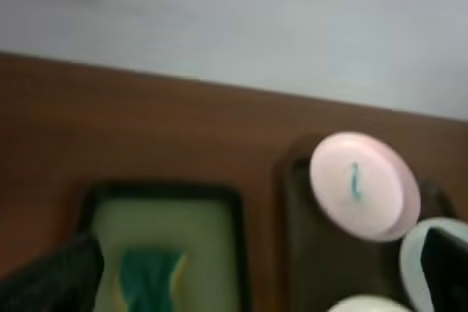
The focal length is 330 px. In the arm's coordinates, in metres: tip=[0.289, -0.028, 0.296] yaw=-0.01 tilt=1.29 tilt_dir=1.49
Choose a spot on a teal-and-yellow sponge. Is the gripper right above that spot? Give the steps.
Teal-and-yellow sponge: pixel (148, 272)
Where the gripper would land: below the image
Error right in the image ≈ -0.056 m
Error up in the image ≈ 0.105 m
Image right, in the arm's axes = (cos(yaw), sin(yaw)) = (cos(-0.01), sin(-0.01)) = (1.000, -0.010)
Image up, in the arm's axes = (-sin(yaw), cos(yaw)) = (0.010, 1.000)
Move = error right × image right + error up × image up = -0.056 × (1.000, -0.010) + 0.105 × (0.010, 1.000) = (-0.055, 0.106) m
Target = tip + move = (0.289, -0.028) + (-0.055, 0.106) = (0.234, 0.078) m
Distance to move = √((-0.055)² + 0.106²) = 0.119 m
Lined up (within 0.02 m)? 0.119 ≥ 0.02, so no
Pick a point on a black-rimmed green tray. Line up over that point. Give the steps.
Black-rimmed green tray: pixel (164, 197)
Where the gripper would land: below the image
Error right in the image ≈ -0.062 m
Error up in the image ≈ 0.213 m
Image right, in the arm's axes = (cos(yaw), sin(yaw)) = (cos(-0.01), sin(-0.01)) = (1.000, -0.010)
Image up, in the arm's axes = (-sin(yaw), cos(yaw)) = (0.010, 1.000)
Move = error right × image right + error up × image up = -0.062 × (1.000, -0.010) + 0.213 × (0.010, 1.000) = (-0.060, 0.214) m
Target = tip + move = (0.289, -0.028) + (-0.060, 0.214) = (0.229, 0.186) m
Distance to move = √((-0.060)² + 0.214²) = 0.222 m
Lined up before moving (within 0.02 m)? 0.222 ≥ 0.02, so no
